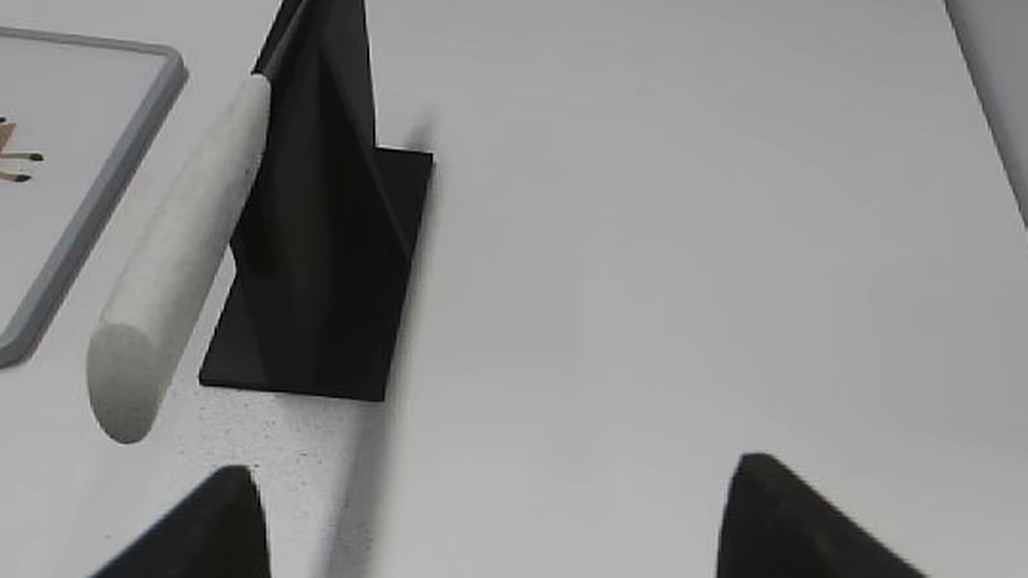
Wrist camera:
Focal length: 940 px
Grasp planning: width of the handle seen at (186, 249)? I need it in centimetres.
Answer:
About 2.3 centimetres
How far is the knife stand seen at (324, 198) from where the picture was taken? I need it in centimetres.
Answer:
About 38.4 centimetres
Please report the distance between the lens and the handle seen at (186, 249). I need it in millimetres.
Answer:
About 253 millimetres
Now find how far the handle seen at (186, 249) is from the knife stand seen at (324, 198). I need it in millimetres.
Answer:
About 136 millimetres
